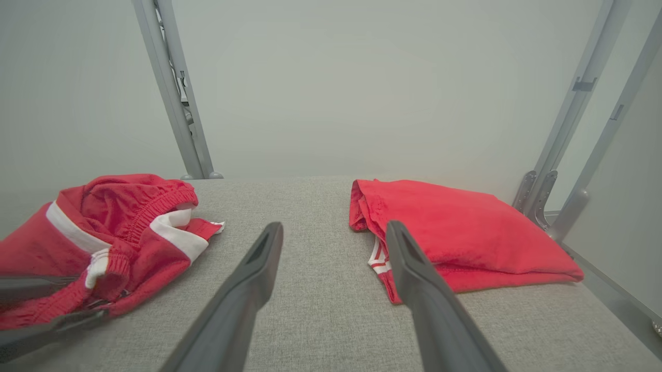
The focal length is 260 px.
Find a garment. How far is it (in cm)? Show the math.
Position in the image: (103, 221)
Edges: (99, 177), (116, 316)
Size in pixels = √((116 − 99)² + (316 − 177)²) = 140 px
True size ≈ 11.2 cm
Depth = focal length × true size ÷ size in pixels = 260 × 11.2 ÷ 140 = 20.8 cm
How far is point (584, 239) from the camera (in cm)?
63.6
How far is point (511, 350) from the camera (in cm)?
17.5
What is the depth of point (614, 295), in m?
0.58
